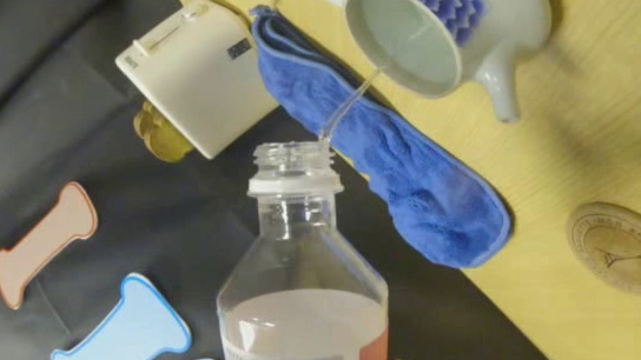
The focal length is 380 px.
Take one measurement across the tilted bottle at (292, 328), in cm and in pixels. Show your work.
Actual size ≈ 5.2 cm
Edges: (220, 328), (388, 328)
Apparent size = 388 - 220 = 168 px
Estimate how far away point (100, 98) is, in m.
0.710
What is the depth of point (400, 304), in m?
0.541
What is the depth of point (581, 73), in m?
0.140
